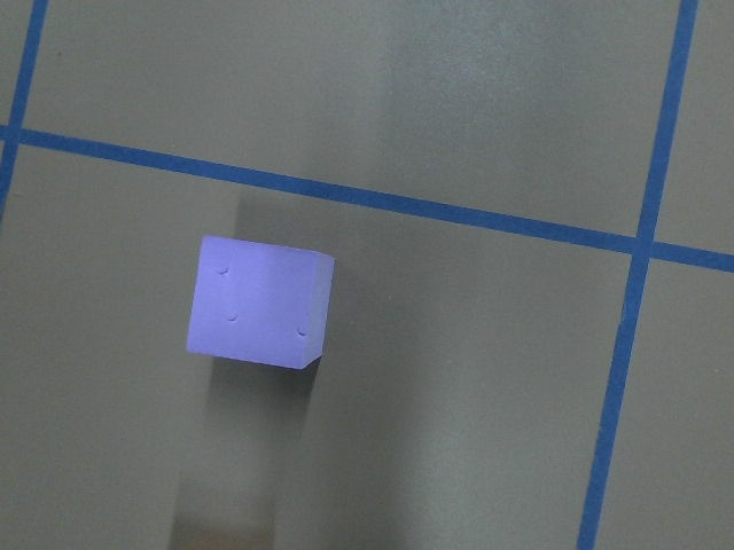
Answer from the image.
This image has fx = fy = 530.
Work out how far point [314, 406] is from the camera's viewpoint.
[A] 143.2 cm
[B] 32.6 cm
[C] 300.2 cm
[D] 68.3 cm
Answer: [B] 32.6 cm
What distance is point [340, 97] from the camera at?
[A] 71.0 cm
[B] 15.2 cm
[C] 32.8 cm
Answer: [C] 32.8 cm
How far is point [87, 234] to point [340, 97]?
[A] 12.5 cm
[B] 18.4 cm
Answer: [B] 18.4 cm
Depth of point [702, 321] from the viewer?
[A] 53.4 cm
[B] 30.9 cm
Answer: [B] 30.9 cm
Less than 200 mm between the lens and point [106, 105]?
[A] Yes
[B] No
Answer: [B] No
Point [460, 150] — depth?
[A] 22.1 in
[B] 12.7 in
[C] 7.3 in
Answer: [B] 12.7 in
